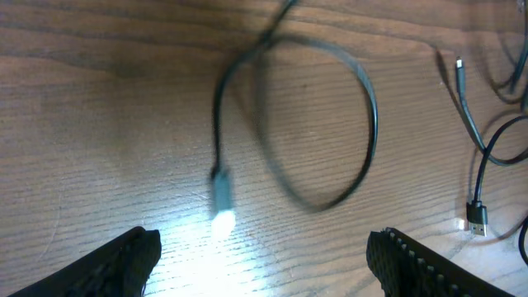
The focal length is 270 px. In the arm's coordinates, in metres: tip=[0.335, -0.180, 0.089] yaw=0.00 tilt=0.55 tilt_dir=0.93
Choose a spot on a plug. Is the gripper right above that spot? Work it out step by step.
Plug: pixel (475, 209)
Spot straight below the gripper: (216, 194)
Gap right in the image ≈ 0.263 m
Gap up in the image ≈ -0.031 m
Image right, in the arm's axes = (cos(yaw), sin(yaw)) = (cos(0.00), sin(0.00)) = (1.000, 0.000)
Image up, in the arm's axes = (-sin(yaw), cos(yaw)) = (0.000, 1.000)
Move = gap right × image right + gap up × image up = 0.263 × (1.000, 0.000) + (-0.031) × (0.000, 1.000) = (0.263, -0.031) m
New position = tip + move = (0.335, -0.180) + (0.263, -0.031) = (0.598, -0.211) m
Distance to move = √(0.263² + (-0.031)²) = 0.265 m
Lined up (within 0.02 m)? 0.265 ≥ 0.02, so no
